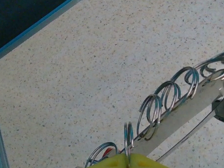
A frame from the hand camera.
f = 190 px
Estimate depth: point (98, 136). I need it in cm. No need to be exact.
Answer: Around 31 centimeters.
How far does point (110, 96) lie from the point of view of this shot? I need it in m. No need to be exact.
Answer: The depth is 0.32 meters.
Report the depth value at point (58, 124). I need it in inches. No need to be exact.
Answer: 13 inches or so.
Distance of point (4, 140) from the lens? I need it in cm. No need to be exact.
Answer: Somewhere near 37 centimeters.
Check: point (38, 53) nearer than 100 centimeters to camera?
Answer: Yes
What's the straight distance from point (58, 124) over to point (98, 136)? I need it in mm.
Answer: ~82 millimeters
